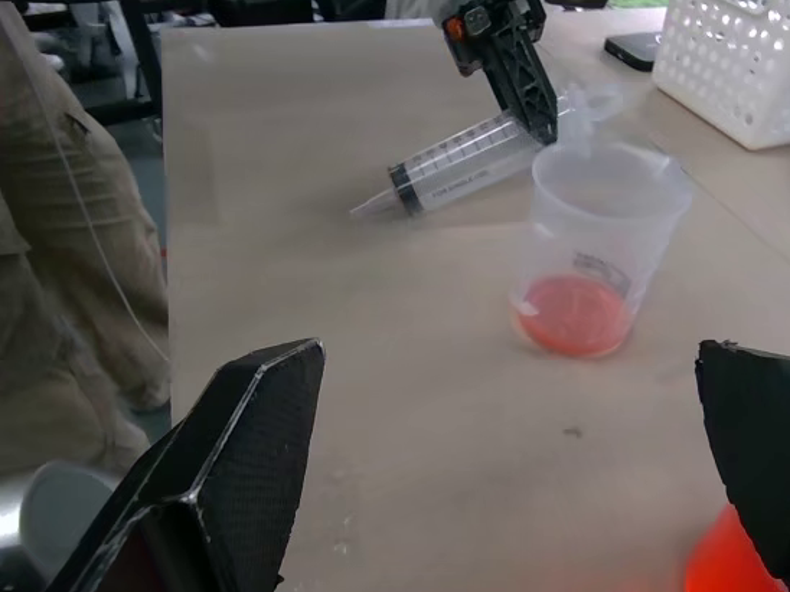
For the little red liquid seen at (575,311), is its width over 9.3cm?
No

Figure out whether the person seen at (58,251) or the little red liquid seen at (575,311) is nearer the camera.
The little red liquid

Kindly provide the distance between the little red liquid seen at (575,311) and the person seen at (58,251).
81.7cm

